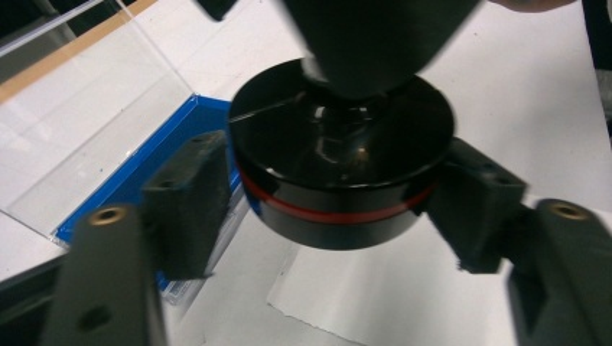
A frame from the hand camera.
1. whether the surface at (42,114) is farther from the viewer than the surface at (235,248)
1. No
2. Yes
2.
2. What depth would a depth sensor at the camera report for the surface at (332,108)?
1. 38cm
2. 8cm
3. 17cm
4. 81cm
2.
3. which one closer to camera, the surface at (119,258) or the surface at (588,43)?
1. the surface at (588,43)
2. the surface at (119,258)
2.
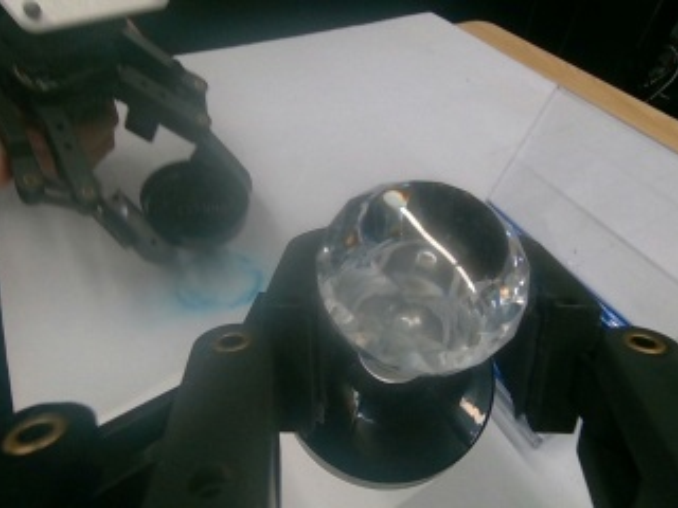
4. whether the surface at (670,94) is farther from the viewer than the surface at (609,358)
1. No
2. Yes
2.
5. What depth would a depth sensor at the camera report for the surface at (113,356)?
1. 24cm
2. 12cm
1.
